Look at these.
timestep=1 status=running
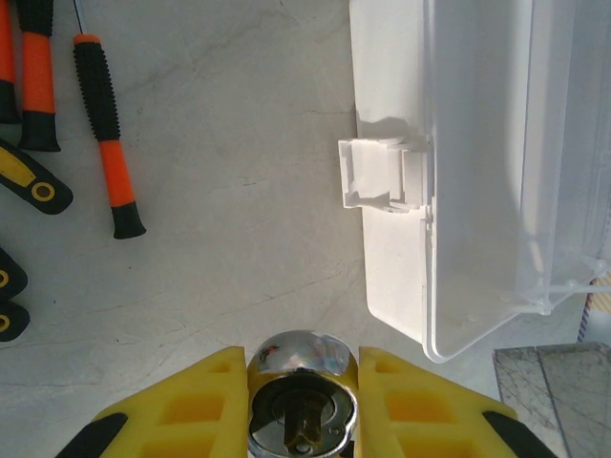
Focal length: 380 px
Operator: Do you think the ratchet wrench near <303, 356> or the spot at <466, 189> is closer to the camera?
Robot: The ratchet wrench near <303, 356>.
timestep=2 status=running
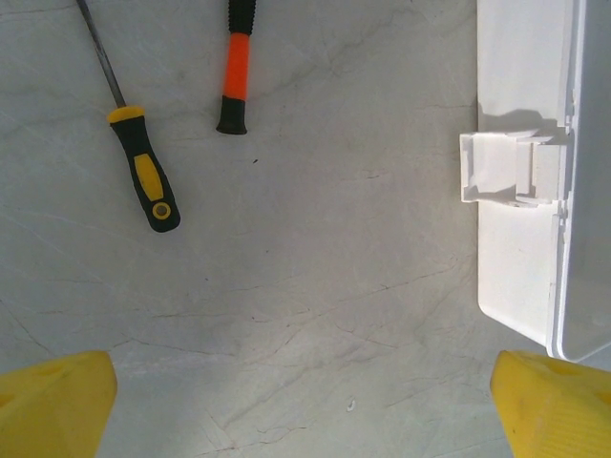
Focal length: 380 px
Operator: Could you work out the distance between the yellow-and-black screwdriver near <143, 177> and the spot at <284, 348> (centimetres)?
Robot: 13.7 centimetres.
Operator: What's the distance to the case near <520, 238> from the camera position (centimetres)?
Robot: 24.6 centimetres.
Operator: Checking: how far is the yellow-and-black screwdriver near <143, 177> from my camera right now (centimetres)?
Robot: 17.7 centimetres.
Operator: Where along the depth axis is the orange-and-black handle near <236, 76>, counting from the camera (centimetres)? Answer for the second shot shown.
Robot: 19.0 centimetres.
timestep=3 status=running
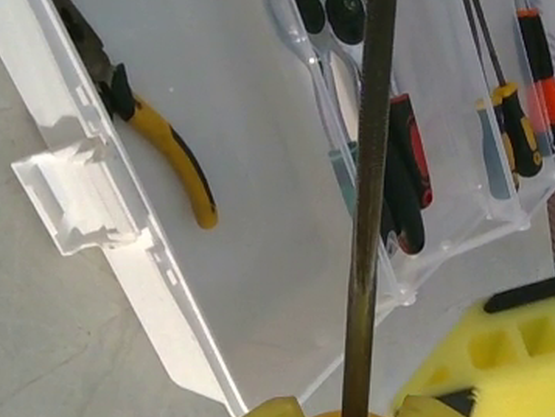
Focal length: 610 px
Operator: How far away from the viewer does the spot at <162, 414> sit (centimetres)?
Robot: 33.5 centimetres.
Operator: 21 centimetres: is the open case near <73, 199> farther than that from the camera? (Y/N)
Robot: Y.
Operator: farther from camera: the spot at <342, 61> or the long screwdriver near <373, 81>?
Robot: The spot at <342, 61>.
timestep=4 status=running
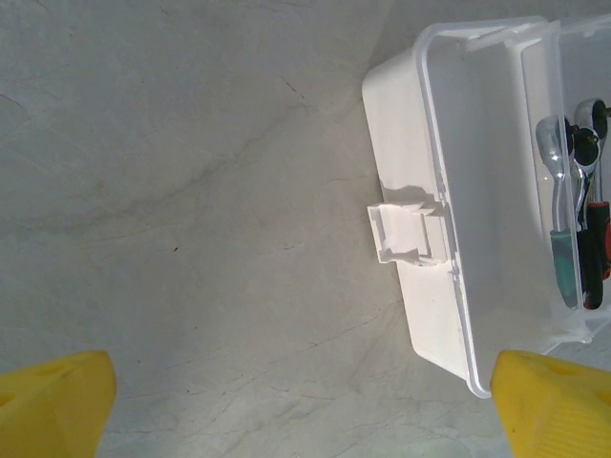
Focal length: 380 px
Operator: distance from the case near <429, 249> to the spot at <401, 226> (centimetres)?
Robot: 2.9 centimetres.
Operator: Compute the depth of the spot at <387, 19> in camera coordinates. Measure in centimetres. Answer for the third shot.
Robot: 7.7 centimetres.
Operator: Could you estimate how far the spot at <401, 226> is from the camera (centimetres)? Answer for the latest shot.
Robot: 27.9 centimetres.
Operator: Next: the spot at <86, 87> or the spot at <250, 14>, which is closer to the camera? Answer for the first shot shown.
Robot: The spot at <86, 87>.
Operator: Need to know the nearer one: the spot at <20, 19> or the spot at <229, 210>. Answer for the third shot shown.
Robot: The spot at <20, 19>.
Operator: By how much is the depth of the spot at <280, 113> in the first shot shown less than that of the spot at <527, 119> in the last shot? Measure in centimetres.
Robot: 6.3 centimetres.
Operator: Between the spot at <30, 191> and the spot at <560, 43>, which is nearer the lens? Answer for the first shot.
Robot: The spot at <30, 191>.
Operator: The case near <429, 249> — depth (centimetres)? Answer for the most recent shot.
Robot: 26.0 centimetres.
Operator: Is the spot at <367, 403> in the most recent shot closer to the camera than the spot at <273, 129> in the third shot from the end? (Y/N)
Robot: N.
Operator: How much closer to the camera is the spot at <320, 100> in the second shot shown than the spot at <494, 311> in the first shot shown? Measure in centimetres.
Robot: 7.9 centimetres.
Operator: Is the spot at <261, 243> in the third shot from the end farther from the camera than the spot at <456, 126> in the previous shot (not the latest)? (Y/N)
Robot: N.
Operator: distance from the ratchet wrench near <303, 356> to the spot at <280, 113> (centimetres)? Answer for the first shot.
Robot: 18.7 centimetres.
